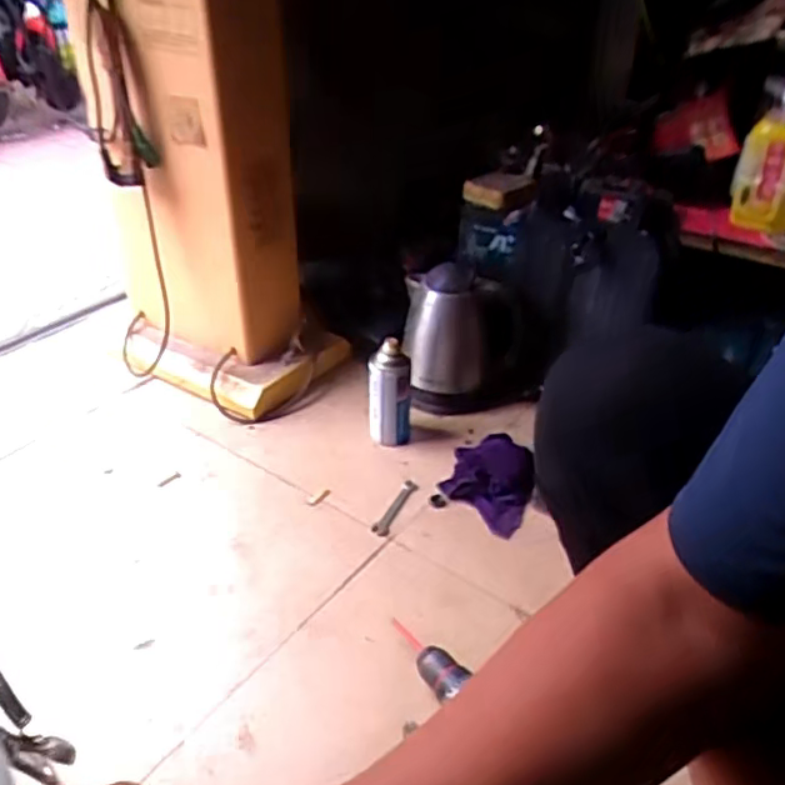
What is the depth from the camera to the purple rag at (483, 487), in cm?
107.7
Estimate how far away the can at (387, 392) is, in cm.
113.2
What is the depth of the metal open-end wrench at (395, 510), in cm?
104.6
